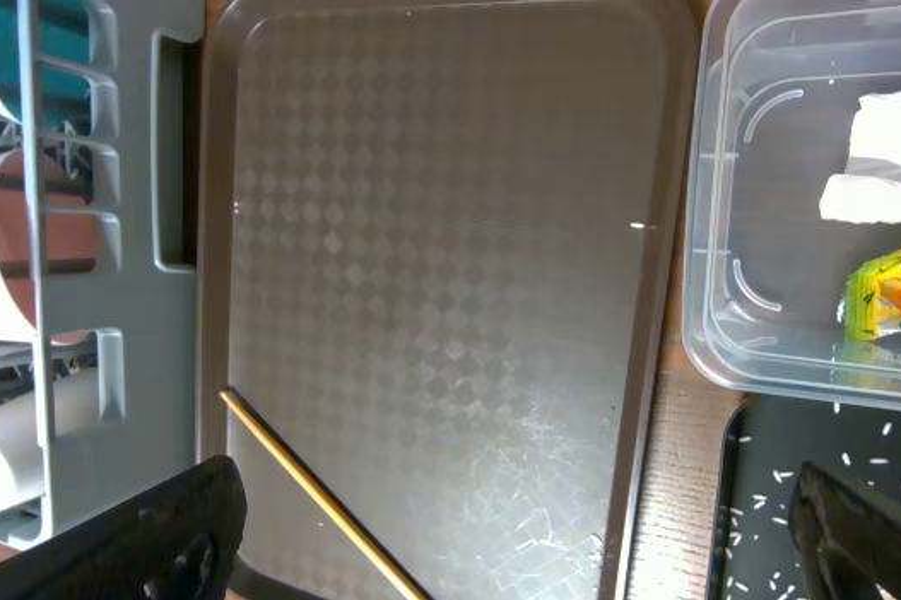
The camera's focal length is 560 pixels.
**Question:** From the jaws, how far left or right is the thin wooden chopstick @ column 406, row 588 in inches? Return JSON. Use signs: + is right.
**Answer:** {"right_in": -2.6}

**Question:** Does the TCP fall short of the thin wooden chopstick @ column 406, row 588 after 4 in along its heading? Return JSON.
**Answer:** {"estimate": true}

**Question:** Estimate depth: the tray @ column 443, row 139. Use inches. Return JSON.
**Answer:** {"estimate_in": 12.3}

